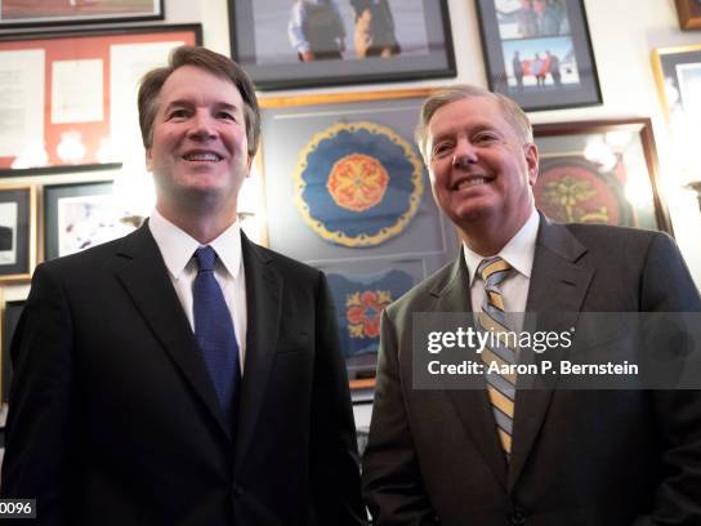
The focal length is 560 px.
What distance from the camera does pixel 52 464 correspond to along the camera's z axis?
40.0 inches

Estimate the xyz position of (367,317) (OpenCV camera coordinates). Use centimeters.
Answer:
(7, 22, 227)

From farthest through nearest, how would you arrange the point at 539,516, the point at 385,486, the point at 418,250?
the point at 418,250, the point at 385,486, the point at 539,516

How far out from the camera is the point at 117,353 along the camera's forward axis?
3.54ft

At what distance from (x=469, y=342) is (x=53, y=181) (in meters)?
1.92

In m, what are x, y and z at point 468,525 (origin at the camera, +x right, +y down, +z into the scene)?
(0.23, 0.52, 1.12)

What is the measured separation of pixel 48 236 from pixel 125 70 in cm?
82

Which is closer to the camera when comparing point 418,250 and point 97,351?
point 97,351

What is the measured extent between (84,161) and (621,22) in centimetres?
254

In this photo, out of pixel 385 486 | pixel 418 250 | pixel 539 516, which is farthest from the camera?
pixel 418 250

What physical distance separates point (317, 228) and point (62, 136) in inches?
46.0

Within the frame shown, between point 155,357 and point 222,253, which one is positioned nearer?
point 155,357

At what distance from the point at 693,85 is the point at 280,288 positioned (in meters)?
2.32

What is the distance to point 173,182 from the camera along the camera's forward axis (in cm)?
124

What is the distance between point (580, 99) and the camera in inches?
101

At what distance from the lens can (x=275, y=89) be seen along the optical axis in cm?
249

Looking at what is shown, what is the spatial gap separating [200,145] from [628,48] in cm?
229

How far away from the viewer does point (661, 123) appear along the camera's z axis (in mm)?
2570

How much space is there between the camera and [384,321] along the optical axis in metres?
1.48

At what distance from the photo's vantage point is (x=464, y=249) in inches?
56.7

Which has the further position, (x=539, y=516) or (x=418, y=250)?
(x=418, y=250)

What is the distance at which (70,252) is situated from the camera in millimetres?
2236

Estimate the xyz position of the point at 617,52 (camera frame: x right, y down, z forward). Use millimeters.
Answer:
(1250, -985, 2657)
